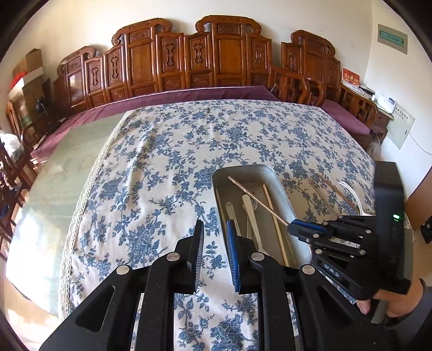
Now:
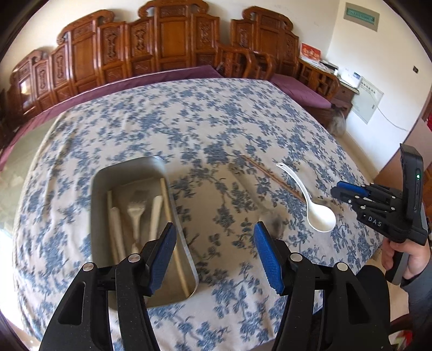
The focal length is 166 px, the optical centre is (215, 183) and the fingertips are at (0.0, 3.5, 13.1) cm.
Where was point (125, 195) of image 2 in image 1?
[233, 194]
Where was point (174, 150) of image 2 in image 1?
[266, 163]
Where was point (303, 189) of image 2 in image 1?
[357, 202]
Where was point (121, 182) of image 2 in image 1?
[229, 183]
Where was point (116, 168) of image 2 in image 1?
[231, 170]
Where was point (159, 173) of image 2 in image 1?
[266, 180]
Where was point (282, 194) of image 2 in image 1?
[344, 204]
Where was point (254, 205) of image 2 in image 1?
[328, 210]
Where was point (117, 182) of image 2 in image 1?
[226, 183]
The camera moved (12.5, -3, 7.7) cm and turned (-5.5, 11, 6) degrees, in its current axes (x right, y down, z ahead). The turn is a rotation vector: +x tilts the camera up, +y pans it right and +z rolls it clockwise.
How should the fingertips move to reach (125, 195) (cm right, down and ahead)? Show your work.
In image 1: (233, 194)
Lens distortion: too large to triangulate
Depth ≈ 25.4 cm
Right of the camera ≈ -15.4 cm
Down from the camera ≈ 1.9 cm
From the fingertips = (right, down, depth) - fingertips = (-15.4, 1.9, 25.4) - (0.0, 3.5, 13.1) = (-15.4, -1.6, 12.3) cm
Between the fingers? no
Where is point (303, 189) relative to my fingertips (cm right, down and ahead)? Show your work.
In image 1: (357, 202)
Lens distortion: too large to triangulate
Depth ≈ 28.8 cm
Right of the camera ≈ 17.0 cm
Down from the camera ≈ 1.0 cm
From the fingertips = (right, down, depth) - fingertips = (17.0, 1.0, 28.8) - (0.0, 3.5, 13.1) = (17.0, -2.5, 15.7) cm
Between the fingers? no
